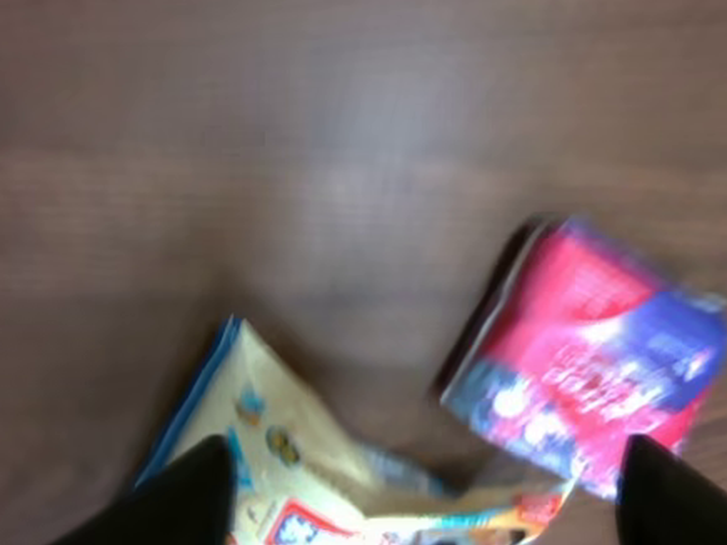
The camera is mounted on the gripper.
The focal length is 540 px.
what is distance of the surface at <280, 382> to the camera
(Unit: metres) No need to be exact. Looking through the camera, the surface at <280, 382> is about 0.28 m away.
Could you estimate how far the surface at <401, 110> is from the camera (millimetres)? The camera is separated from the surface at <401, 110> by 305 mm.
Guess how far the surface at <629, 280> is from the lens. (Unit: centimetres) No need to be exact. In this image, the depth of the surface at <629, 280> is roughly 27 cm.
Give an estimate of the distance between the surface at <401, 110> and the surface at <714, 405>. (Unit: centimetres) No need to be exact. A straight line from the surface at <401, 110> to the surface at <714, 405> would be 30 cm long.
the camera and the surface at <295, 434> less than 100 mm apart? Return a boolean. False
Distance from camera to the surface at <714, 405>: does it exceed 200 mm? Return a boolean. True
